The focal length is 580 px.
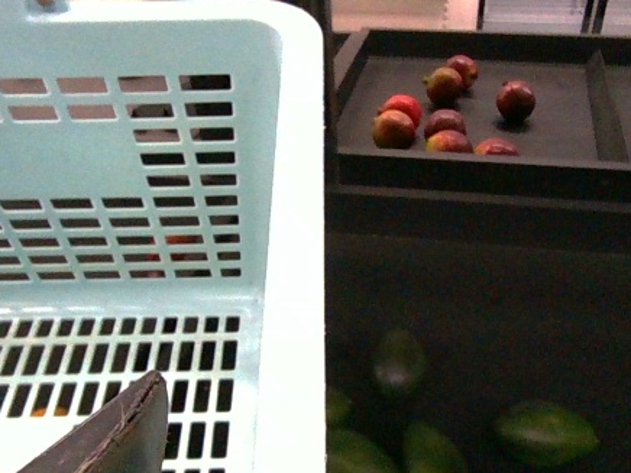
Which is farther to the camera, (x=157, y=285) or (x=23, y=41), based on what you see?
(x=157, y=285)

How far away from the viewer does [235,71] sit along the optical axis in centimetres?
27.4

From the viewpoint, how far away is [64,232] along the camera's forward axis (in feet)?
1.11

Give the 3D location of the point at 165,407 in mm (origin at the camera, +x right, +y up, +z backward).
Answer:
(-27, -31, -105)

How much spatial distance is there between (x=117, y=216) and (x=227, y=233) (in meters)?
0.06

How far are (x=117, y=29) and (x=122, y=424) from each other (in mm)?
224

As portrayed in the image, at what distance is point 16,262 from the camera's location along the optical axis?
1.182 ft

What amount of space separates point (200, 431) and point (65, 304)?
12.8 cm

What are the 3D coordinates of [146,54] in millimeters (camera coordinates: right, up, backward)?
(-76, 82, -271)

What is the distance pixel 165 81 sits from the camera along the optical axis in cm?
27.7

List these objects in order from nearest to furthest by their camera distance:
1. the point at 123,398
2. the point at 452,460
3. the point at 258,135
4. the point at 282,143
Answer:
1. the point at 123,398
2. the point at 282,143
3. the point at 258,135
4. the point at 452,460

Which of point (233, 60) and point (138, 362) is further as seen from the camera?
point (138, 362)

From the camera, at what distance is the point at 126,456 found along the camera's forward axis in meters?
0.08

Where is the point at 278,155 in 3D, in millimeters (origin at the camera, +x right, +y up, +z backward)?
(-13, 29, -209)

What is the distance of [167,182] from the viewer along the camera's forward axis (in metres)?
0.32

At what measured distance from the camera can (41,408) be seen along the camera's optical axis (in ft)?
1.10

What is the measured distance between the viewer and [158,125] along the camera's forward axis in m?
0.29

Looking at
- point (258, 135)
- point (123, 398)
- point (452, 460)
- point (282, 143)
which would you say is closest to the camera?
point (123, 398)

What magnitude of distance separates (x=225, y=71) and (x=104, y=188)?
97 millimetres

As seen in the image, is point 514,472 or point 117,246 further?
point 514,472

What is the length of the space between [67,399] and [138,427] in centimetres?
28.7

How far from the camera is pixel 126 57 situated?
0.27 metres

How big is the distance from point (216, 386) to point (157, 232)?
0.10 metres
